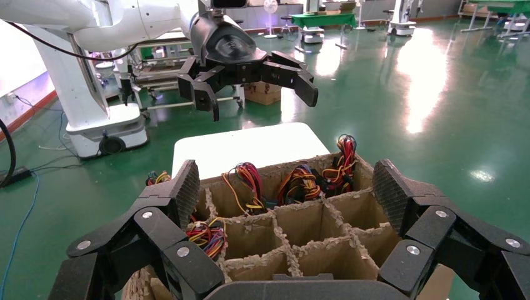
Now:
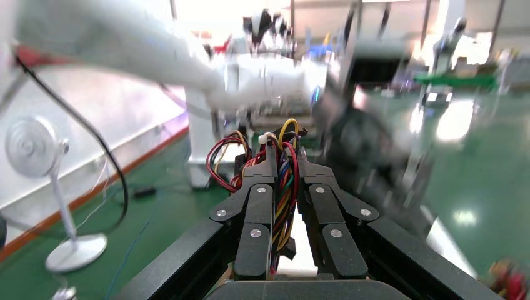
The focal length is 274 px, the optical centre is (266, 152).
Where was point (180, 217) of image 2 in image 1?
[73, 192]
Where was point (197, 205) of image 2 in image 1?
[92, 178]
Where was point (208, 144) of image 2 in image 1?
[88, 106]
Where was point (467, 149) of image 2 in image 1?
[339, 81]
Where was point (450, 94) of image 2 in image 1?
[322, 34]
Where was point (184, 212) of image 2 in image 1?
[77, 187]
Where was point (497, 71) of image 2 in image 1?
[355, 8]
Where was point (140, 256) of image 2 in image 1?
[32, 244]
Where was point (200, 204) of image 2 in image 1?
[95, 176]
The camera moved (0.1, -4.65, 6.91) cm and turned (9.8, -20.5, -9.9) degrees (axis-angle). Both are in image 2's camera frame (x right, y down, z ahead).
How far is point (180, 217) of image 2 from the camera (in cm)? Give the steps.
In image 1: (73, 192)
Lens distortion: small
Without the rotation = (73, 192) rotated by (-9.8, 20.5, 9.9) degrees = (184, 209)
Parallax in y = 209 - 217 = -8 px, too small to triangulate
Estimated depth ≈ 217.5 cm
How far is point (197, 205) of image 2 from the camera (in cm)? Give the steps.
In image 1: (92, 178)
Lens distortion: small
Without the rotation = (92, 178) rotated by (-9.8, 20.5, 9.9) degrees = (201, 200)
Parallax in y = 200 - 205 = -5 px, too small to triangulate
Estimated depth ≈ 233.2 cm
